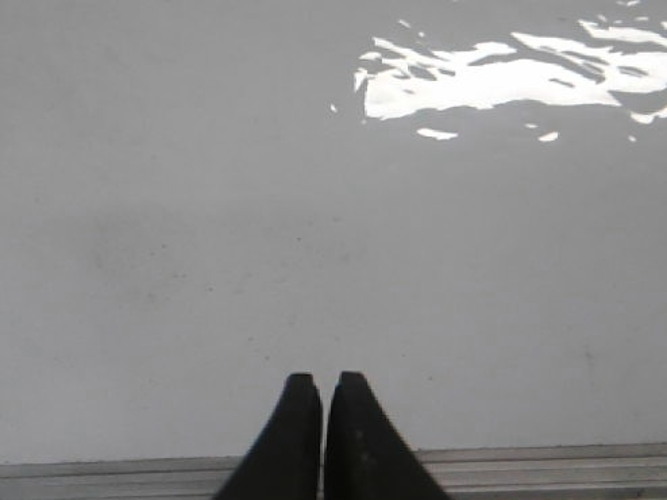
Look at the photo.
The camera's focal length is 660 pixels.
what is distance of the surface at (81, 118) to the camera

Approximately 17.3 centimetres.

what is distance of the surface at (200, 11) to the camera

Approximately 17.7 centimetres.

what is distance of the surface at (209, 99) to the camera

Approximately 17.3 centimetres.

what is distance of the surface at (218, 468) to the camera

Approximately 15.8 centimetres.

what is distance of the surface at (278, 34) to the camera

Approximately 17.6 centimetres.

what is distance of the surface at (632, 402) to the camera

Approximately 16.0 centimetres.

